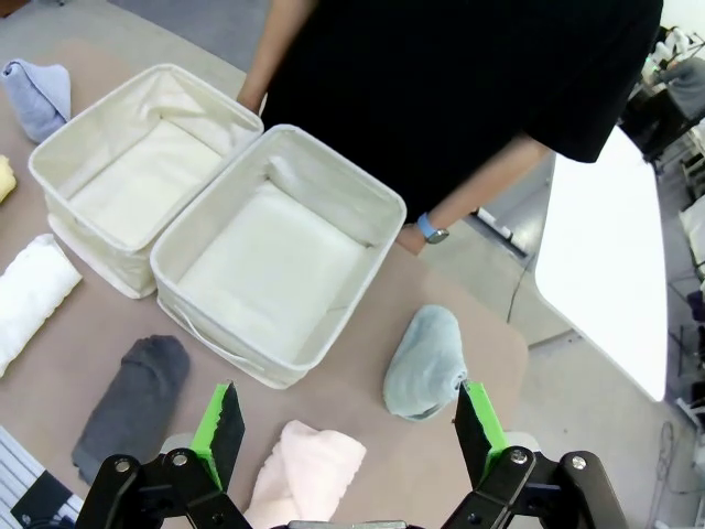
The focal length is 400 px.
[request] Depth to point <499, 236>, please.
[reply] 206.2 cm
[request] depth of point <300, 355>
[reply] 52.2 cm
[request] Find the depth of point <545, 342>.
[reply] 106.0 cm
